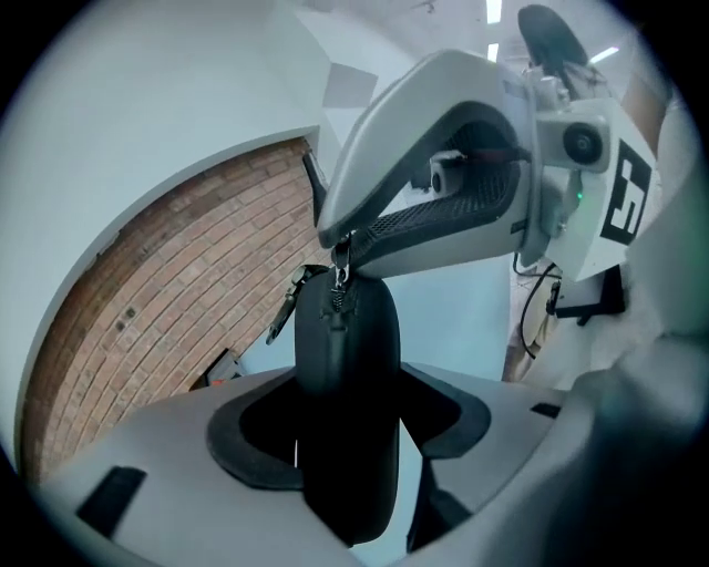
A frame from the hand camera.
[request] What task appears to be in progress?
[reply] Two grippers appear to be working the zip of a black item.
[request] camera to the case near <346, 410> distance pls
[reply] 65mm.
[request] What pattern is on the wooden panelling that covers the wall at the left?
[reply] The wall there is brick, not wooden panelling.
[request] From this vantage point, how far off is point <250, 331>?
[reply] 679mm.
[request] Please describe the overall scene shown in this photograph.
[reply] A wide-angle view shows a black, zippered item held between the jaws of a gripper, while a second pale gripper reaches in from the right near the zip pull. A light blue surface lies beneath them. A brick wall and a white wall appear at the left, and bright ceiling lights are visible at the top.
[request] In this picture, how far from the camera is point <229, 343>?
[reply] 610mm.
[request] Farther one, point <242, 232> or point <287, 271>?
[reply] Point <287, 271>.
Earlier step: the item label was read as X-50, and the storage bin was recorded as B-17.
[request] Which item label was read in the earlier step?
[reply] The item label was read as X-50.
